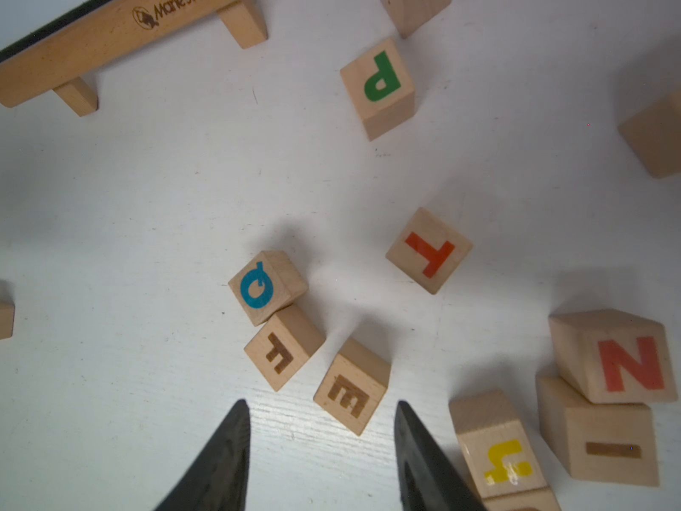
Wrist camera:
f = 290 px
Query: Which object, the surface at (475, 99) or the surface at (54, 305), has more distance to the camera? Use a full sentence.
Result: Between the surface at (475, 99) and the surface at (54, 305), the object deeper in the scene is the surface at (54, 305).
Query: Determine the distance from the surface at (475, 99) to the surface at (184, 199). Use a full sentence.
Result: The surface at (184, 199) lies at a distance from the surface at (475, 99) of about 201 millimetres.
Query: how far away is the surface at (172, 110) from the camera in this shot
Use a full sentence.
Result: Relative to the camera, the surface at (172, 110) sits at a depth of 209 millimetres.
Query: Estimate depth: the surface at (433, 185). Use a full sentence.
Result: The surface at (433, 185) is at a depth of 168 millimetres.
